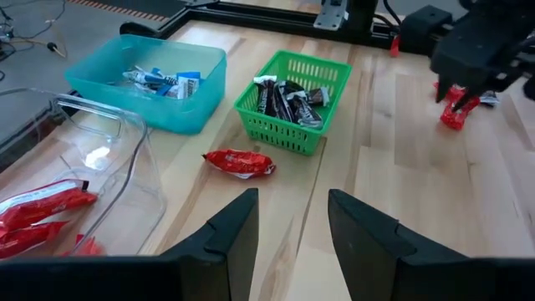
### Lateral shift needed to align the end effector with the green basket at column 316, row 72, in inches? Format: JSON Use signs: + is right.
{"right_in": 2.3}

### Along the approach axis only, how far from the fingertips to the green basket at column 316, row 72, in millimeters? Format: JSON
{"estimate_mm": 322}

